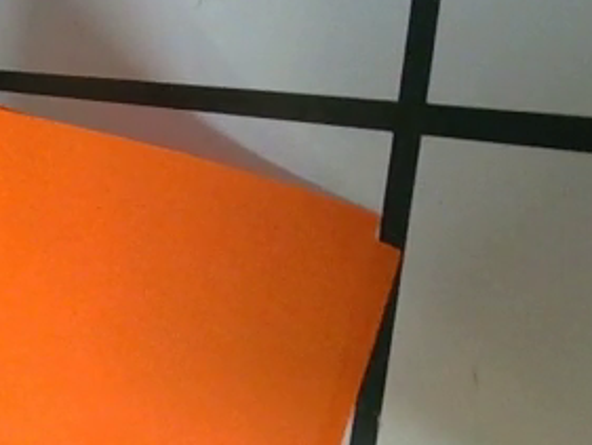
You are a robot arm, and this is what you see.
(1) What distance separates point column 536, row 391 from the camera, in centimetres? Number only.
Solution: 10.1
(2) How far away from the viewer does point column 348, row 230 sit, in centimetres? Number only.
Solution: 11.2
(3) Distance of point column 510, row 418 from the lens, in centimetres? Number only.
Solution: 10.2
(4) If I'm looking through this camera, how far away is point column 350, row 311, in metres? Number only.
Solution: 0.112
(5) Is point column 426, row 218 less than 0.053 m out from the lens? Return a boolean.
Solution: false
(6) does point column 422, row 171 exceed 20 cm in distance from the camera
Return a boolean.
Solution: false
